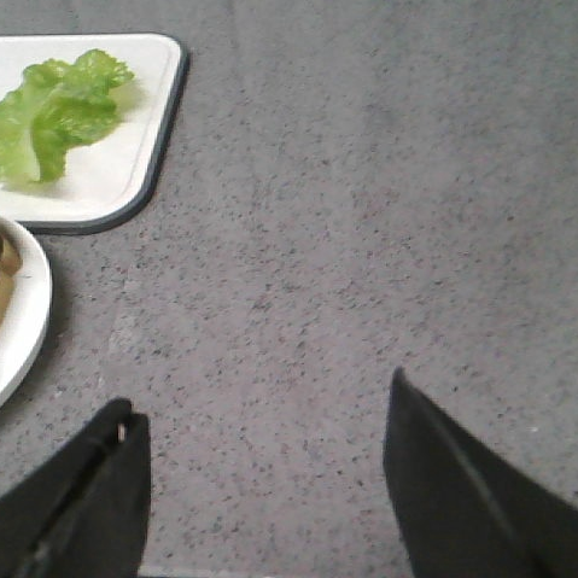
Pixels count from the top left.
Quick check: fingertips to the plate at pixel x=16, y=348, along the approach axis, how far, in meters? That'd be 0.193 meters.
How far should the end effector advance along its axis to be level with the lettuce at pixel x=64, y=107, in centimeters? I'd say 35.7 centimeters.
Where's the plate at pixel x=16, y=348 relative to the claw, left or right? Left, no doubt.
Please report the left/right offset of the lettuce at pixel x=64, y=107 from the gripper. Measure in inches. About 5.7 inches to the left.
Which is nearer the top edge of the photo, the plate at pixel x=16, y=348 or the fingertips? The plate at pixel x=16, y=348 is closer to the top edge than the fingertips.
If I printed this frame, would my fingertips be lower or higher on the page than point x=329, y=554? The fingertips are higher in the frame.
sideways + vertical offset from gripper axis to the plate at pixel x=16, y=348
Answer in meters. It's 0.133 meters to the left and 0.081 meters down in the gripper's frame.
